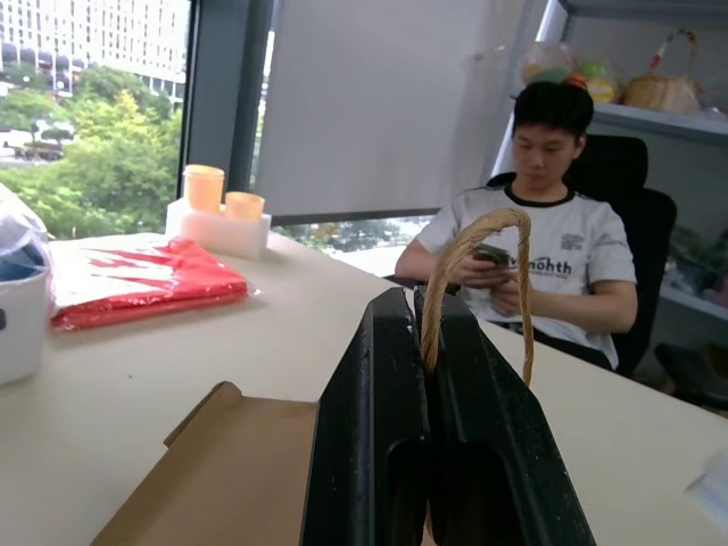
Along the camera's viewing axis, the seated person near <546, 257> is 97.4 centimetres out.
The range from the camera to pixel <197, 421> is 24.2 centimetres.
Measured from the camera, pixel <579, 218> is 98.2 centimetres away.
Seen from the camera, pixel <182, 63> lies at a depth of 109.1 centimetres.
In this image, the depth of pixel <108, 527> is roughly 19.1 centimetres.
